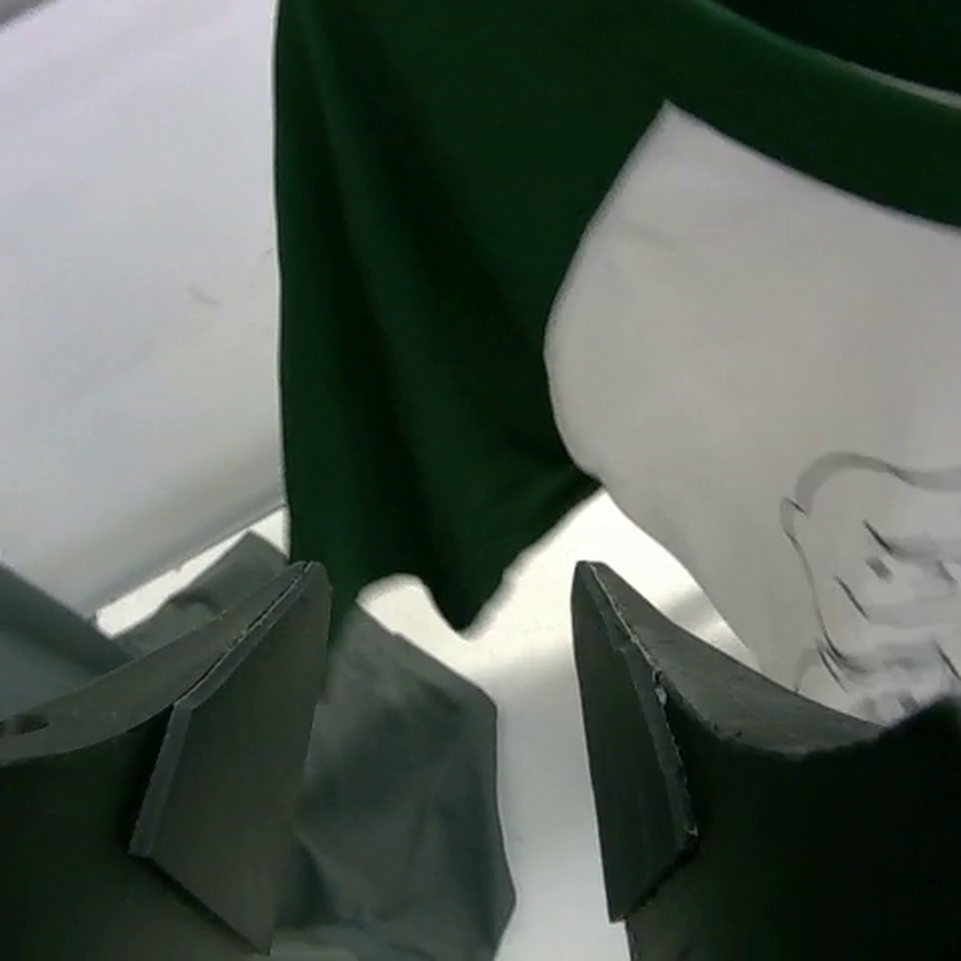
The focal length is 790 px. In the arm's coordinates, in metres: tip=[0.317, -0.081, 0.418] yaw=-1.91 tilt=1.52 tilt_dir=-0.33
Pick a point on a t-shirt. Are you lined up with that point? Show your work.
T-shirt: at (783, 191)
Going straight down, the gripper lands at: (665, 906)
Offset right in the image ~ 0.083 m
Offset up in the image ~ 0.090 m
Image right, in the arm's axes = (cos(yaw), sin(yaw)) = (cos(-1.91), sin(-1.91)) = (-0.333, -0.943)
Image up, in the arm's axes = (-sin(yaw), cos(yaw)) = (0.943, -0.333)
Move = offset right * image right + offset up * image up = 0.083 * (-0.333, -0.943) + 0.090 * (0.943, -0.333) = (0.057, -0.108) m
Goal = tip + move = (0.317, -0.081) + (0.057, -0.108) = (0.374, -0.189) m
Length of the move = sqrt(0.057**2 + (-0.108)**2) = 0.122 m
Lined up (within 0.02 m)? 0.122 >= 0.02, so no
